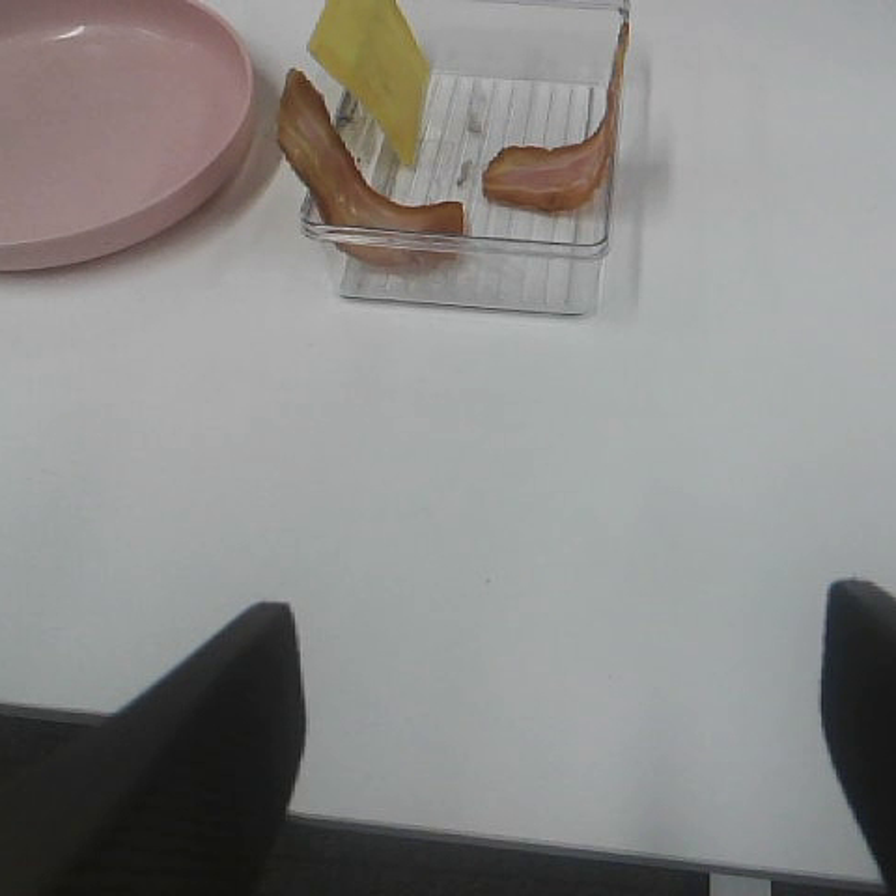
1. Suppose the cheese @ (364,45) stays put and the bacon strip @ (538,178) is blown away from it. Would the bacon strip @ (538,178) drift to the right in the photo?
yes
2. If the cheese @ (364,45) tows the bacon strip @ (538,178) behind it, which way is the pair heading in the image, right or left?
left
